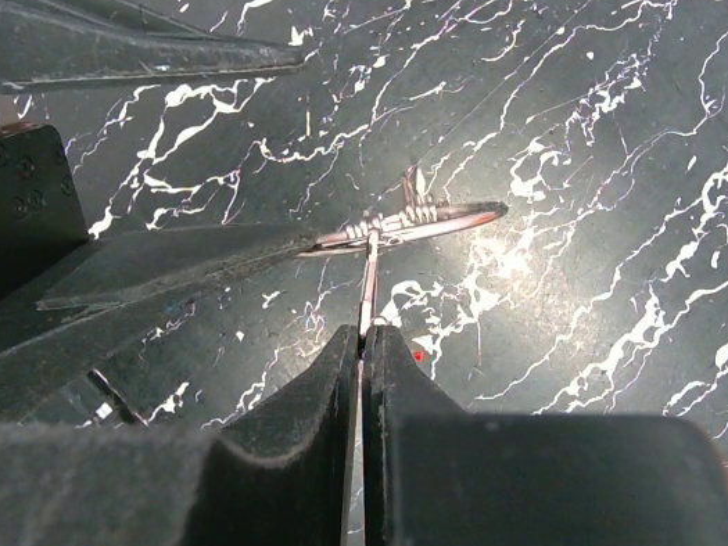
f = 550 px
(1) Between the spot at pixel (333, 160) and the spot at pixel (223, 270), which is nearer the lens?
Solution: the spot at pixel (223, 270)
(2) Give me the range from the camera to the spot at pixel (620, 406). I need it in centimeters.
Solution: around 36.9 cm
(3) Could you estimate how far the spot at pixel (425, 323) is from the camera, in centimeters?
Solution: around 38.3 cm
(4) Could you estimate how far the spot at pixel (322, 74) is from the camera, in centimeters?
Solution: around 38.7 cm
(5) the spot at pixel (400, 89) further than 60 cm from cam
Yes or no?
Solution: no
